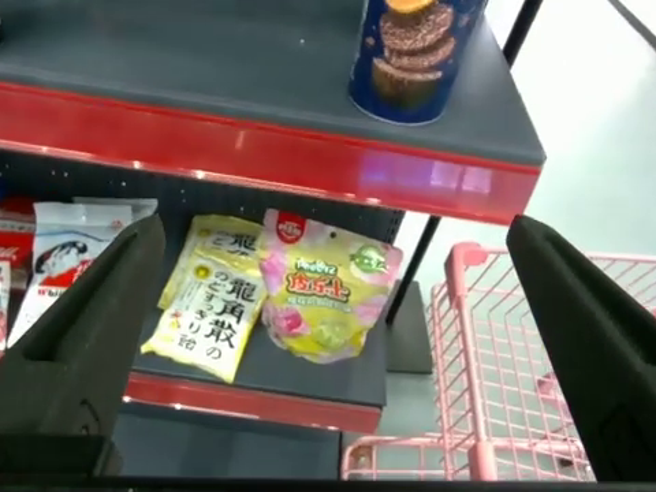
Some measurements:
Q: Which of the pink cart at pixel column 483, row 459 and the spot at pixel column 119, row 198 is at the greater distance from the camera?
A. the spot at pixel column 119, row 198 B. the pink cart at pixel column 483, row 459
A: A
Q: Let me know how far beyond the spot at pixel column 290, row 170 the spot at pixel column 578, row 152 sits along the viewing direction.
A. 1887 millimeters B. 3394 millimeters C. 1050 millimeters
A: A
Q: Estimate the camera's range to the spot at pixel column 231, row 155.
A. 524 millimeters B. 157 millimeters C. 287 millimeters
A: C
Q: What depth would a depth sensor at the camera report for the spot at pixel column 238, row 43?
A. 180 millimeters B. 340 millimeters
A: B
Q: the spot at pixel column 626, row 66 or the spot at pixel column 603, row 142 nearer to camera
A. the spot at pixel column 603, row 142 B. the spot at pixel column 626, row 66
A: A
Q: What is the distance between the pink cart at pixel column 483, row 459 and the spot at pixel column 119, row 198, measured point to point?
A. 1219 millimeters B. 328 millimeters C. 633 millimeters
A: C
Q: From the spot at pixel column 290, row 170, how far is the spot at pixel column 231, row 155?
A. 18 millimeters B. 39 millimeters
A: B
